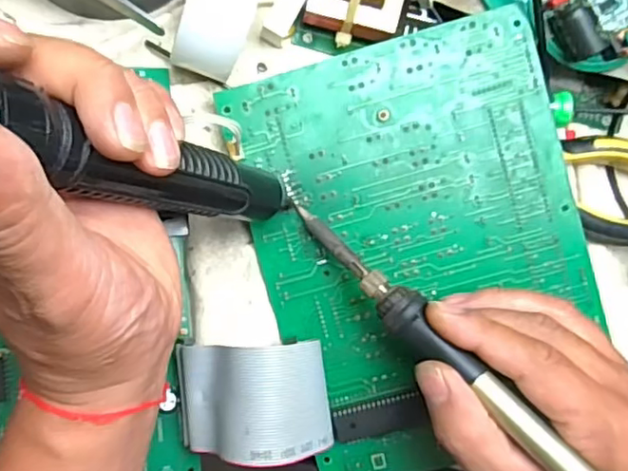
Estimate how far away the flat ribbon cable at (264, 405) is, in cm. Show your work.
Opposite edges: (181, 408), (330, 408)
True size ≈ 7.1 cm
Size in pixels = 330 − 181 = 149 px
Focal length ≈ 620 px
Depth = focal length × true size / size in pixels = 620 × 7.1 / 149 = 29.5 cm
